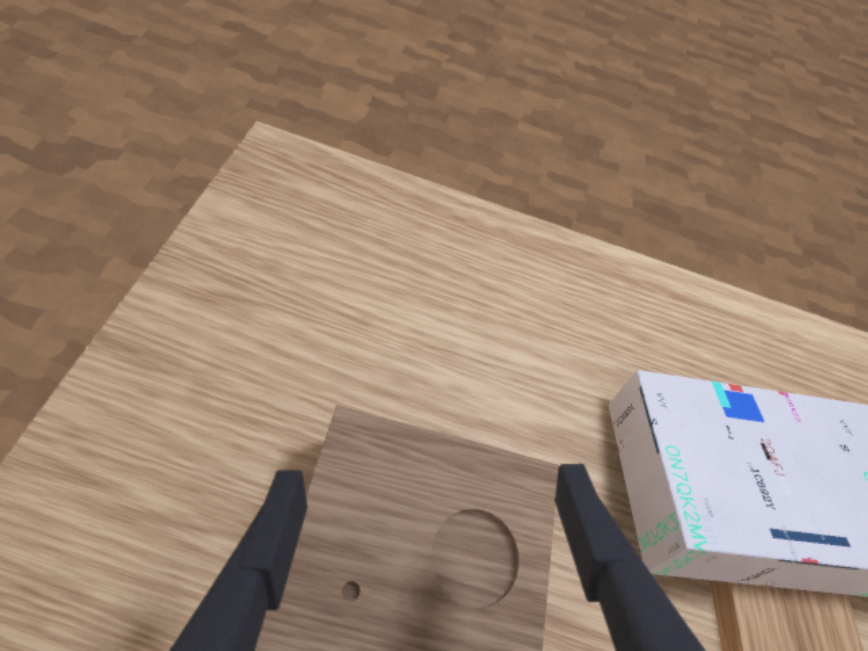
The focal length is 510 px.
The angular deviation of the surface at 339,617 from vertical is 90°.
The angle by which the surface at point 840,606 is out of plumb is 90°.
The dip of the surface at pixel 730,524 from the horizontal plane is 12°.
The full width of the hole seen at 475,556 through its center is 37 millimetres.
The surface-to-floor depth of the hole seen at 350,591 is 4 millimetres.
